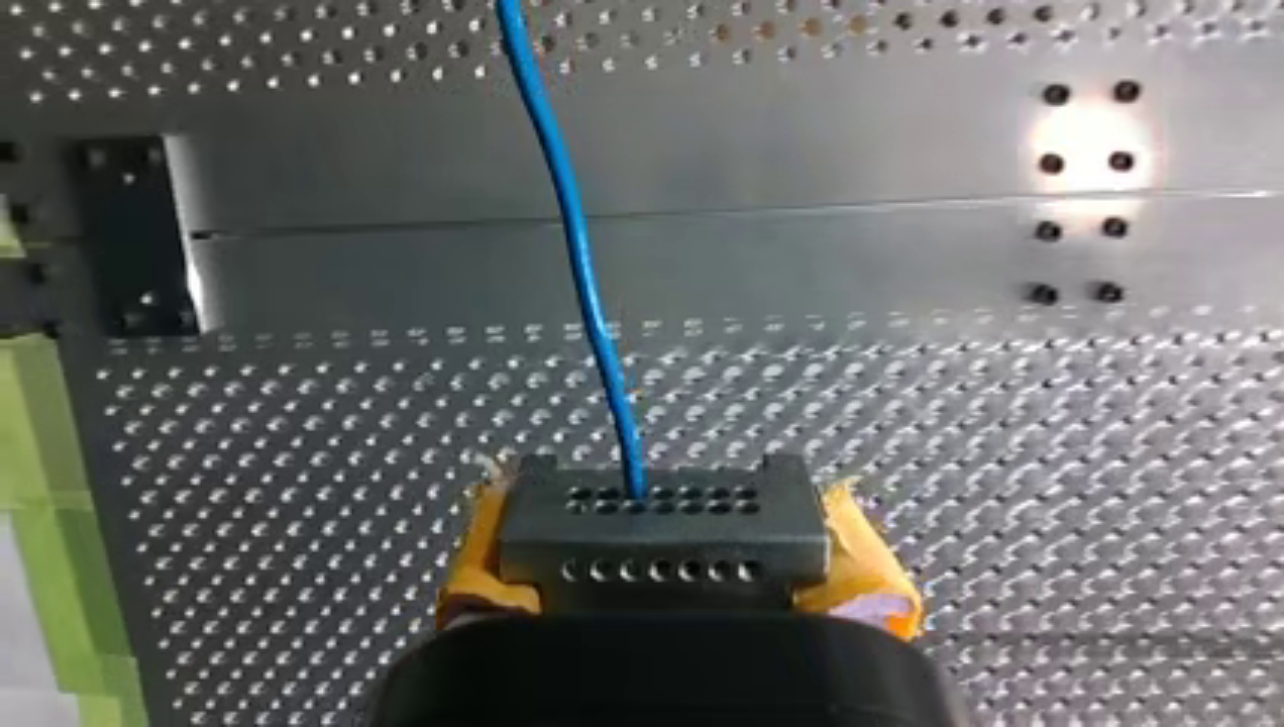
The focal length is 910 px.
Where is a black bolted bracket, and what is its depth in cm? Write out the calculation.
Position in the image: (119, 168)
Endpoints: (112, 141), (149, 334)
Apparent size = √((149 - 112)² + (334 - 141)²) = 197 px
True size ≈ 9.5 cm
Depth = focal length · true size / apparent size = 910 · 9.5 / 197 = 43.9 cm
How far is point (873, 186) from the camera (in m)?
0.426
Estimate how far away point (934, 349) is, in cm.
44.5
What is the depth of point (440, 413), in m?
0.474
